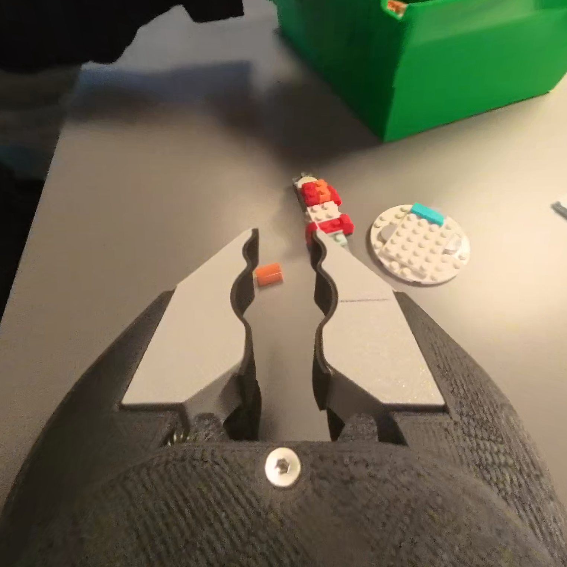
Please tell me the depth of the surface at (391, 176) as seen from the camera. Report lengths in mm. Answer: 235mm
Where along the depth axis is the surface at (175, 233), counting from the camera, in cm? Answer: 22.1cm
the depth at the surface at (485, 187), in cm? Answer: 22.4cm
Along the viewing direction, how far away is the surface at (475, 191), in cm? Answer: 22.2cm
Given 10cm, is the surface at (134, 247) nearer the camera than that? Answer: no
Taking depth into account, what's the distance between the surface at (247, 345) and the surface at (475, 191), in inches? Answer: 9.0in
